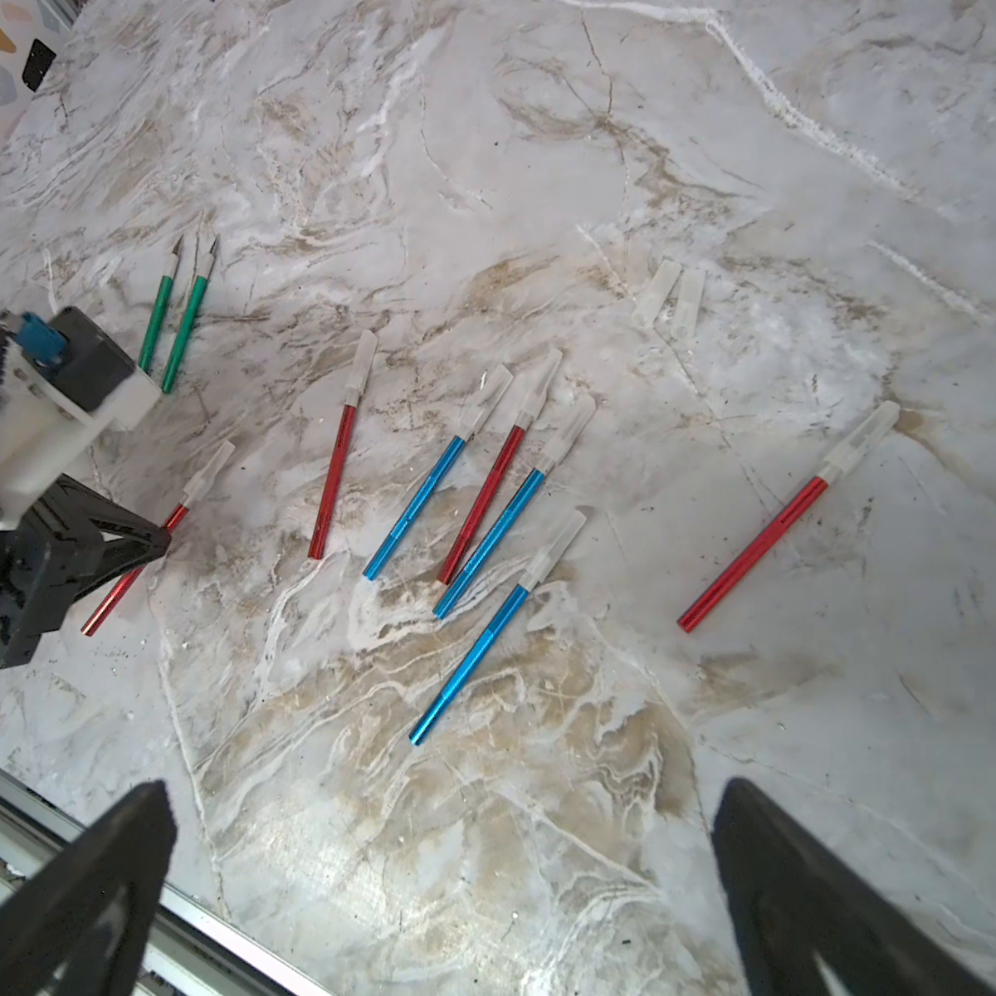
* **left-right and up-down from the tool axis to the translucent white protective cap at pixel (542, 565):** Right 4.9 centimeters and down 7.3 centimeters
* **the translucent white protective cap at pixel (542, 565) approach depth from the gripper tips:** 18.3 centimeters
